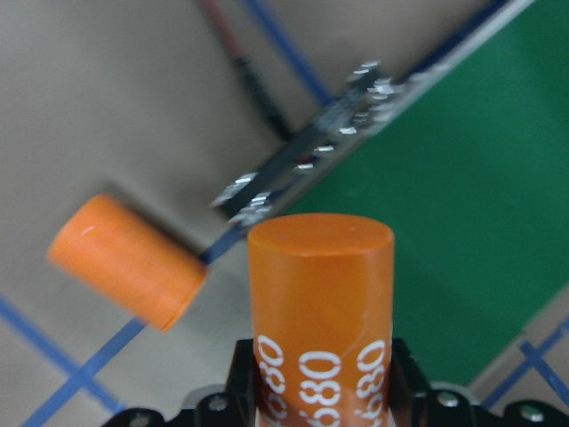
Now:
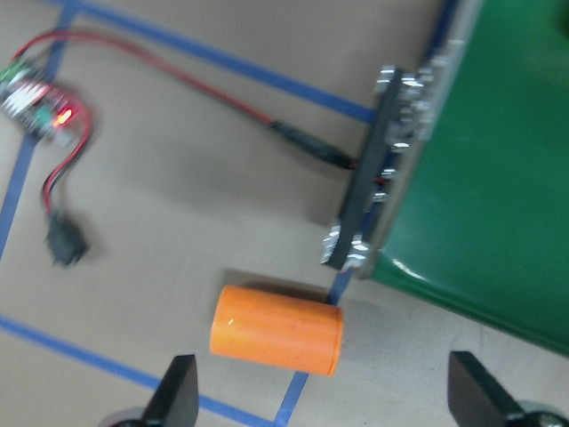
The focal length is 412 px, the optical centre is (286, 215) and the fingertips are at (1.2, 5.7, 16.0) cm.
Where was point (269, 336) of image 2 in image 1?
[121, 264]
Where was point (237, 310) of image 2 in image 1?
[100, 223]
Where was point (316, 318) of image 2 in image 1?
[179, 267]
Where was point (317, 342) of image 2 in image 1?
[167, 291]
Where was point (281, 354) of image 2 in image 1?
[124, 288]
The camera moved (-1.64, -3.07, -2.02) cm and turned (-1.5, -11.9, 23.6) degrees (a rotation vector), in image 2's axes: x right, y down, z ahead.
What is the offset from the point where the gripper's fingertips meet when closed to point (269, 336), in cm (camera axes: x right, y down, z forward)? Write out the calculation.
In image 1: (121, 264)
Lens distortion: small
Corrected for the turn = (121, 264) rotated by (1.5, 11.9, -23.6) degrees = (241, 293)
Disparity in y = 293 - 336 = -43 px
Pixels from centre = 293 - 215 = 78 px
Depth = (focal length * move down - pixels from centre * move ahead) / disparity = (412 * (-3.07) - 78 * (-2.02)) / (-43) = (-1264.84 - (-157.56)) / (-43) = -1107.28 / (-43) = 25.8 cm
Right of the camera = (x - centre x) * depth / focal length = (269 - 286) * 25.8 / 412 = -1.1 cm
Down from the camera = (y - centre y) * depth / focal length = (336 - 215) * 25.8 / 412 = 7.6 cm
Offset = (right, down, depth) - fingertips = (-1.1, 7.6, 25.8) - (1.2, 5.7, 16.0) = (-2.3, 1.9, 9.8) cm
Is that point where the fingertips would close? no
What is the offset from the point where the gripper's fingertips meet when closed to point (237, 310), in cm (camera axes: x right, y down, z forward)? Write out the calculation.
In image 1: (100, 223)
Lens distortion: small
Corrected for the turn = (100, 223) rotated by (1.5, 11.9, -23.6) degrees = (209, 265)
Disparity in y = 265 - 310 = -45 px
Pixels from centre = 265 - 215 = 50 px
Depth = (focal length * move down - pixels from centre * move ahead) / disparity = (412 * (-3.07) - 50 * (-2.02)) / (-45) = (-1264.84 - (-101)) / (-45) = -1163.84 / (-45) = 25.9 cm
Right of the camera = (x - centre x) * depth / focal length = (237 - 286) * 25.9 / 412 = -3.1 cm
Down from the camera = (y - centre y) * depth / focal length = (310 - 215) * 25.9 / 412 = 6.0 cm
Offset = (right, down, depth) - fingertips = (-3.1, 6.0, 25.9) - (1.2, 5.7, 16.0) = (-4.3, 0.3, 9.9) cm
Is that point where the fingertips would close? no
